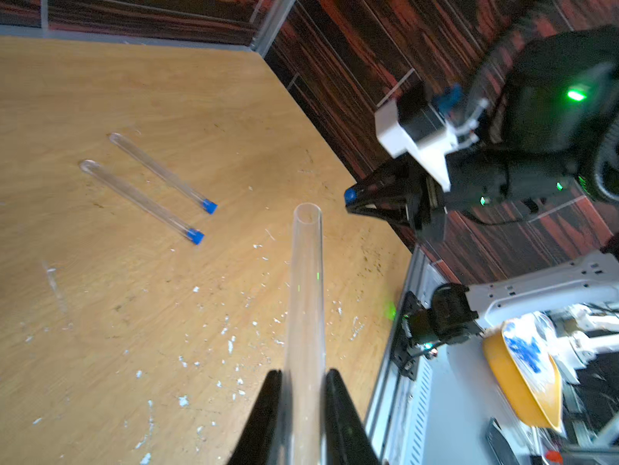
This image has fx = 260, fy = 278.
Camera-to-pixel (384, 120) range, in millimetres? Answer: Approximately 227 millimeters
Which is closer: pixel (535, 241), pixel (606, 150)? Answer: Pixel (606, 150)
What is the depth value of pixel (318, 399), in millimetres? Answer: Approximately 82 millimeters
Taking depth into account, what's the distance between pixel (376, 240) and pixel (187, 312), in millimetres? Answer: Approximately 510 millimeters
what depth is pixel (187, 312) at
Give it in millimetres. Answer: Approximately 313 millimeters
